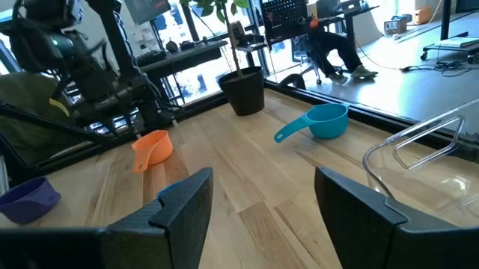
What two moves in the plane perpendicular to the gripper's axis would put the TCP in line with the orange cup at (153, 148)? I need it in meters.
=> left 0.200 m, then down 0.146 m
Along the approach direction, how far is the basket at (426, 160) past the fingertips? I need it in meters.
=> 0.187 m
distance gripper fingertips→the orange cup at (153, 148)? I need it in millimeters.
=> 441 mm
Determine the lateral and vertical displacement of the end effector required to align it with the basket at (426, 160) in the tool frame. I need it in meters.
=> right 0.228 m, then down 0.085 m
